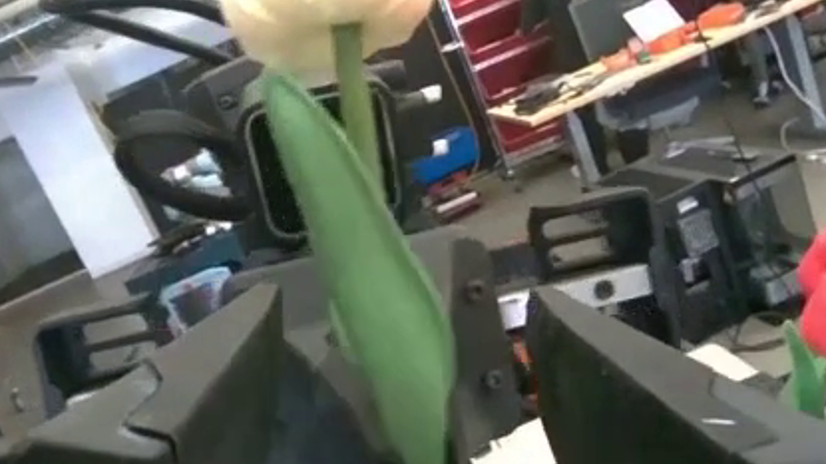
Give the two-axis move, ignoring depth, that centers the gripper on the leaf @ (367, 295).
=> Left 8 millimetres / up 7 millimetres.
If I'm looking through this camera, how far away is the leaf @ (367, 295)?
=> 100 millimetres.
